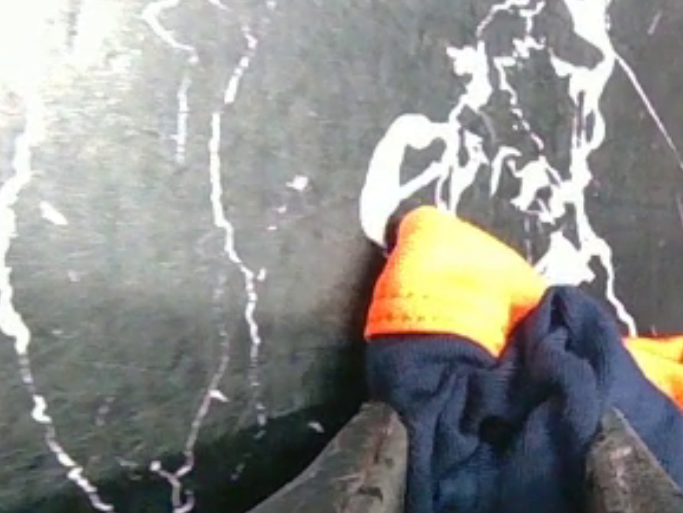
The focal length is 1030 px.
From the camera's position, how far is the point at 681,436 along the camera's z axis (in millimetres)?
142

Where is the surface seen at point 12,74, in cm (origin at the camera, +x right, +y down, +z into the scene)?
(-3.4, -1.9, 11.6)

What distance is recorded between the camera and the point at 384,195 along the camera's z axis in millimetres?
149

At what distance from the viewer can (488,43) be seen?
15.9cm

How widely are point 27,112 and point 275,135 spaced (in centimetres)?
3.2

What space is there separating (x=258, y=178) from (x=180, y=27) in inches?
0.82

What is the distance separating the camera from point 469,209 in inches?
6.29

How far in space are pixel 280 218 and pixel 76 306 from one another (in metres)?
0.03

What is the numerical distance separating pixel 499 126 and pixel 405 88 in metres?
0.02

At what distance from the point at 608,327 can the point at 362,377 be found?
0.04 m

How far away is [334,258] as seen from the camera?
14.4 cm

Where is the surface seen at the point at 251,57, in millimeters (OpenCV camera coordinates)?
(-11, -25, 134)

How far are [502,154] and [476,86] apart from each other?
0.01m

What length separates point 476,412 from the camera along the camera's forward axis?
134 mm

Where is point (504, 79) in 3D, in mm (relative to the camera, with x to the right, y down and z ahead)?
(26, -28, 162)

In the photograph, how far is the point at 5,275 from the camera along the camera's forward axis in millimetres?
117

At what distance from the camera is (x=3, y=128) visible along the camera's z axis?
116mm

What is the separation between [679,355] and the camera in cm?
18.5
